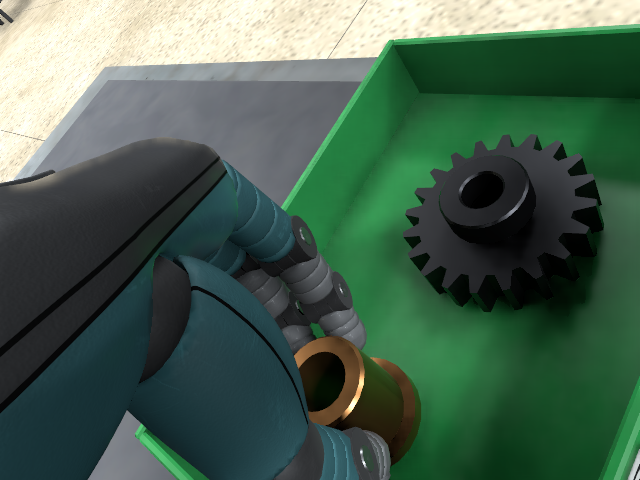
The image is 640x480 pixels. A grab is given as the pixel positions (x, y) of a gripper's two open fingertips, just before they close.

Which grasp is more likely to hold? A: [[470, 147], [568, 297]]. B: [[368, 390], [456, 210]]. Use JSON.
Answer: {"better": "A", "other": "finger_hits_object"}

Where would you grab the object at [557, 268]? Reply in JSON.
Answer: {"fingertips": [[400, 271], [610, 161]]}

